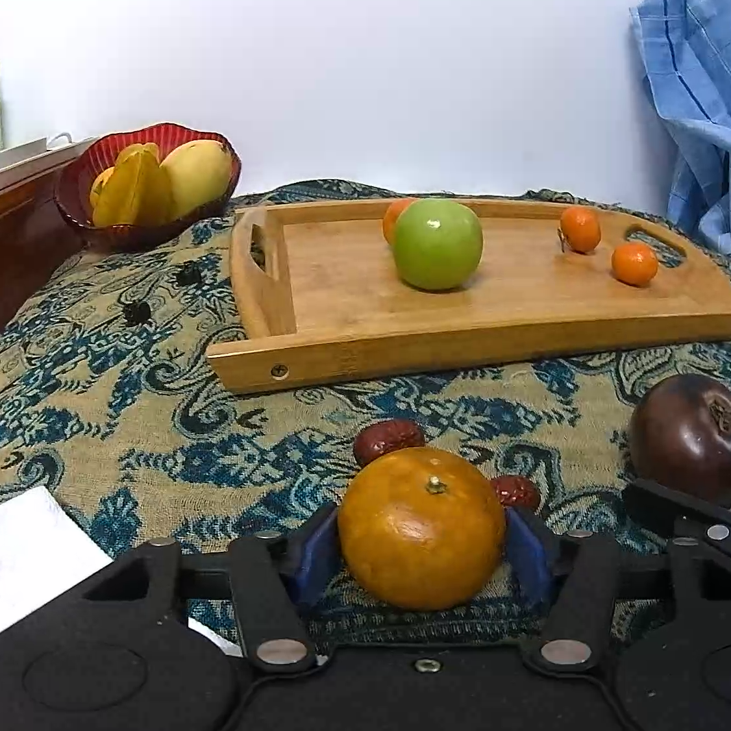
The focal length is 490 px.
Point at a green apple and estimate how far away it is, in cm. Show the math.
Pixel: (436, 245)
Edges: (387, 245), (483, 245)
Size in pixels = 483 - 387 = 96 px
True size ≈ 6.0 cm
Depth = focal length · true size / size in pixels = 490 · 6.0 / 96 = 30.6 cm
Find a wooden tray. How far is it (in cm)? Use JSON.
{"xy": [364, 348], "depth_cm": 22.5}
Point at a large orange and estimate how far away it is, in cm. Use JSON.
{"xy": [423, 526], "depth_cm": 12.9}
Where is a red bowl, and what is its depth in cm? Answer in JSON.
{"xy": [104, 224], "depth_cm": 38.9}
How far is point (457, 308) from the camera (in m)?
0.29
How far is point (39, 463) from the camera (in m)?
0.18
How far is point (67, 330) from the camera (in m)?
0.28
